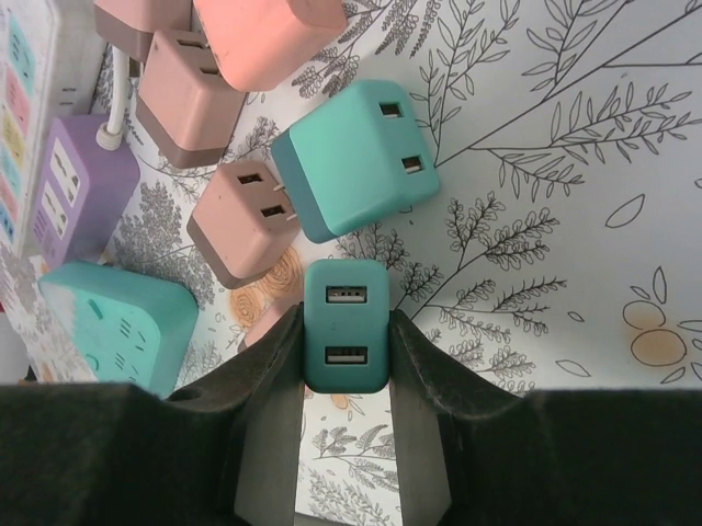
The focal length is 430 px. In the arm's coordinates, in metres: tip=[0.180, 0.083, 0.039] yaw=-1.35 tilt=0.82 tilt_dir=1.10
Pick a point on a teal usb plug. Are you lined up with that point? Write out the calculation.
Teal usb plug: at (348, 312)
Where the gripper would land if lowered straight down: (396, 288)
Error right in the picture ≈ 0.012 m (measured in the arm's xy plane; from this camera angle, the point appears left of the landing spot)
Error up in the picture ≈ 0.012 m (measured in the arm's xy plane; from this camera angle, the point appears below the landing spot)
Picture right, in the arm's axes = (cos(yaw), sin(yaw)) = (cos(-1.35), sin(-1.35)) = (0.219, -0.976)
Picture up, in the arm's axes = (-sin(yaw), cos(yaw)) = (0.976, 0.219)
Move = error right × picture right + error up × picture up = 0.012 × (0.219, -0.976) + 0.012 × (0.976, 0.219) = (0.014, -0.009) m
Target = tip + move = (0.180, 0.083) + (0.014, -0.009) = (0.194, 0.074) m
Length of the move = √(0.014² + (-0.009)²) = 0.017 m
Lined up (within 0.02 m)? 0.017 < 0.02, so yes
